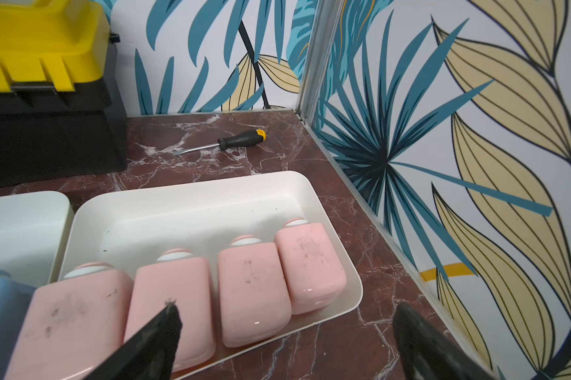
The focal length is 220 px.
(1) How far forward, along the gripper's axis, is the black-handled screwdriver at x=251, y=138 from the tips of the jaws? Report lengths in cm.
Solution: 33.3 centimetres.
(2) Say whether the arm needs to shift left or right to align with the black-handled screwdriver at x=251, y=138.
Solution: Left.
